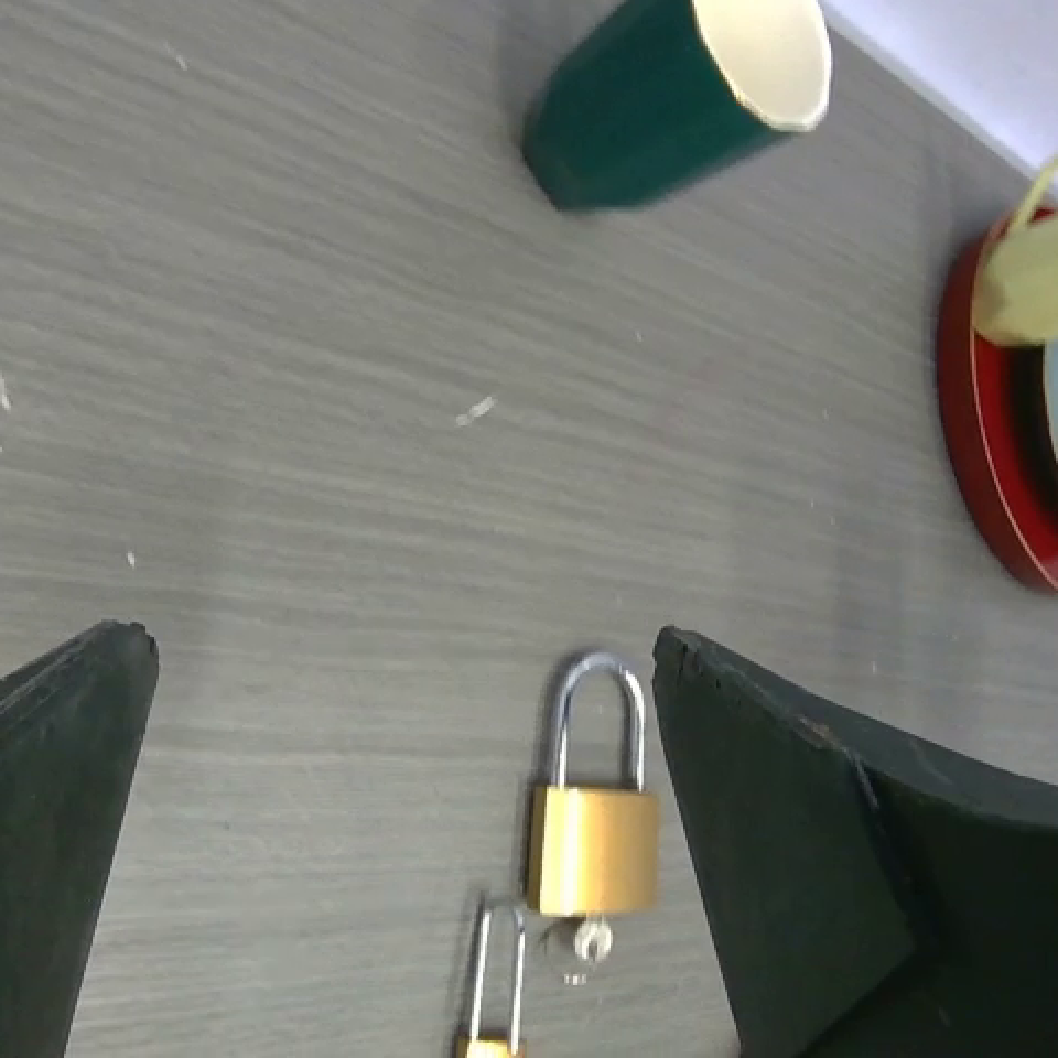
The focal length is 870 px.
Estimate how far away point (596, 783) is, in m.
0.387
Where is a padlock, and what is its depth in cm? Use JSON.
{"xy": [591, 849], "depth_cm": 36.1}
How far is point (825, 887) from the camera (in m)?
0.088
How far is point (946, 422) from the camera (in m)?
0.574
